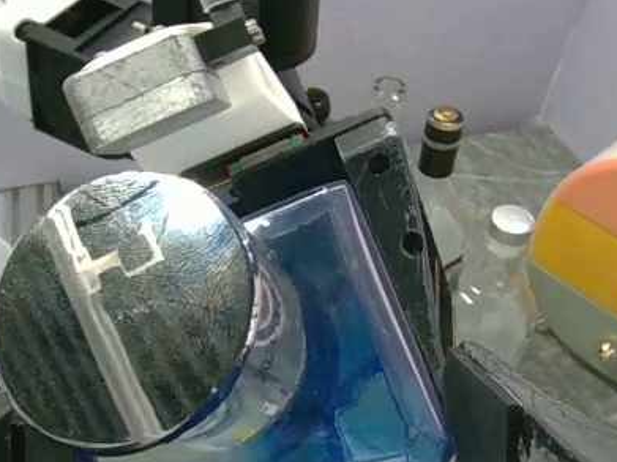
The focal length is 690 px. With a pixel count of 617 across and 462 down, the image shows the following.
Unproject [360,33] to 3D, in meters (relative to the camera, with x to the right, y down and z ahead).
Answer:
(0.065, -0.243, 0.864)

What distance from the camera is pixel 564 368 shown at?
69.8cm

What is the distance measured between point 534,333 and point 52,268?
2.315 feet

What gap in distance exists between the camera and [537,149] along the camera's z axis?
0.980 metres

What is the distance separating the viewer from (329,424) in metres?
0.112

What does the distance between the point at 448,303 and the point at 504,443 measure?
0.645 ft

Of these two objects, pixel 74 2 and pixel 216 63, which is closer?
pixel 216 63

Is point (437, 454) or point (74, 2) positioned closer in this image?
point (437, 454)

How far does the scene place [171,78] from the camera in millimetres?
206

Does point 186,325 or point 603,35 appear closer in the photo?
point 186,325

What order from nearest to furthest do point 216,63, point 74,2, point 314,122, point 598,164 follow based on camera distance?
1. point 216,63
2. point 314,122
3. point 74,2
4. point 598,164

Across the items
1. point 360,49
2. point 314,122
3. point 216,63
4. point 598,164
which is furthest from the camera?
point 360,49

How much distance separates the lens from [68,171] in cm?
87.8

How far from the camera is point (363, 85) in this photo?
3.010 ft

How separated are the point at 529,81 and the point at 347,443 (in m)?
0.981

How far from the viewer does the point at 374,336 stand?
0.379ft

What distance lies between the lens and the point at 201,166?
237 mm

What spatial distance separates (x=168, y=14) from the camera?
30.3 centimetres

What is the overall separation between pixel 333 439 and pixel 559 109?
3.279ft

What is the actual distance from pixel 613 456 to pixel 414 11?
2.784 feet

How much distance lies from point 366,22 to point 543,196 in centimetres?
31.9

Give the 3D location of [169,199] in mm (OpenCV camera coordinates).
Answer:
(-18, -4, 90)

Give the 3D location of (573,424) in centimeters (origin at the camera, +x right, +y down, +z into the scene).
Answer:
(3.6, 2.7, 9.2)
